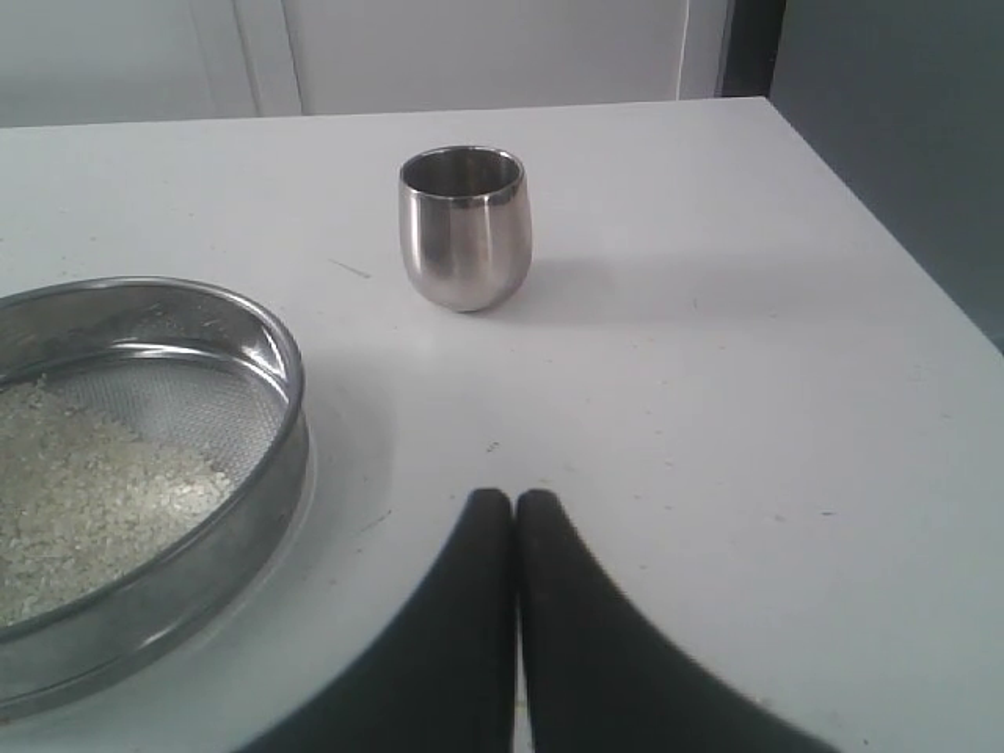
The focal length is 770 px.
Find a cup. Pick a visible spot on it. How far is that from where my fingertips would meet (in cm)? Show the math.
Where the fingertips would meet: pixel (496, 549), depth: about 12.0 cm
Cup: pixel (466, 228), depth: about 39.7 cm
Forward = object depth - fingertip depth = 39.7 - 12.0 = 27.7 cm
Right of the fingertips: about -1.7 cm
Down from the fingertips: about -9.1 cm
Distance = sqrt(forward^2 + right^2 + down^2) = sqrt(27.7^2 + (-1.7)^2 + (-9.1)^2) = 29.2 cm
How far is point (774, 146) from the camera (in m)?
0.621
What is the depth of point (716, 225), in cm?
51.7
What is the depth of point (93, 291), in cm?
38.9
